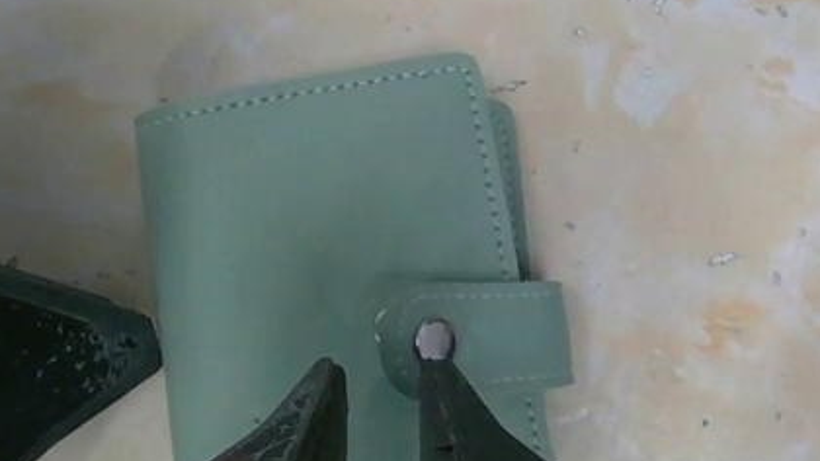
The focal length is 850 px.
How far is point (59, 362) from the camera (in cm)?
15.1
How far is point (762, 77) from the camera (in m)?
0.19
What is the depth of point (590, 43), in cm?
18.9
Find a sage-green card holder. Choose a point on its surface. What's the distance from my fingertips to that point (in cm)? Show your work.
Where the fingertips would meet: at (384, 374), depth ~ 14.9 cm
Sage-green card holder: at (328, 182), depth ~ 17.2 cm
Forward = object depth - fingertip depth = 17.2 - 14.9 = 2.3 cm
Right of the fingertips ~ -1.2 cm
Down from the fingertips ~ -3.6 cm
Straight-line distance = sqrt(forward**2 + right**2 + down**2) = sqrt(2.3**2 + (-1.2)**2 + (-3.6)**2) = 4.4 cm
